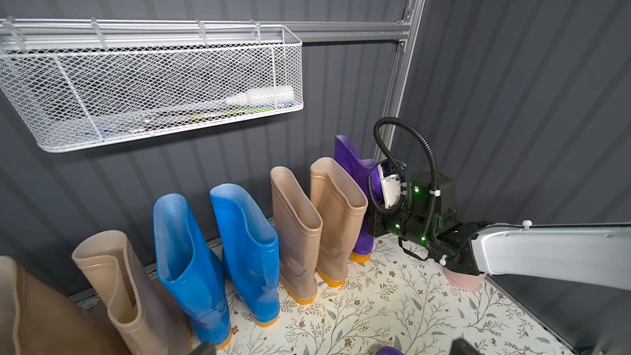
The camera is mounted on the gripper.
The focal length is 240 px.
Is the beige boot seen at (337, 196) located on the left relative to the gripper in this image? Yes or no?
no
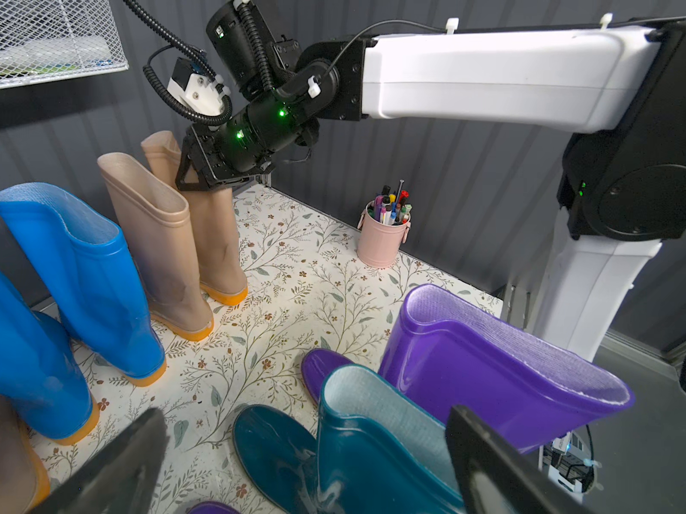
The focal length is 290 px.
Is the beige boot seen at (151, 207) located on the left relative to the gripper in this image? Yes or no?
yes
